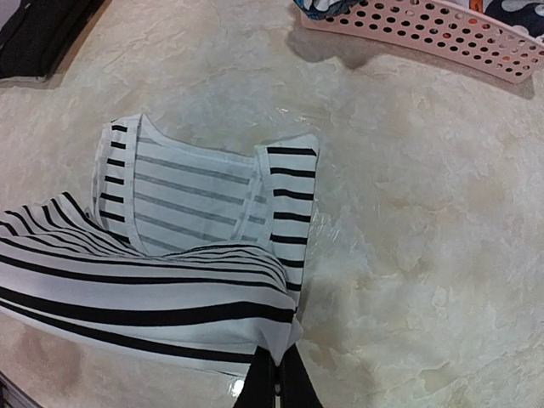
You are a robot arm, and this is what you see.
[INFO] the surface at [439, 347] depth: 206 mm
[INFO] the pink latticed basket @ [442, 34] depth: 216 mm
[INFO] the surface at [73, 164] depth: 273 mm
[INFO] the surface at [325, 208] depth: 239 mm
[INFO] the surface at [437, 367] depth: 203 mm
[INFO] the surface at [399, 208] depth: 232 mm
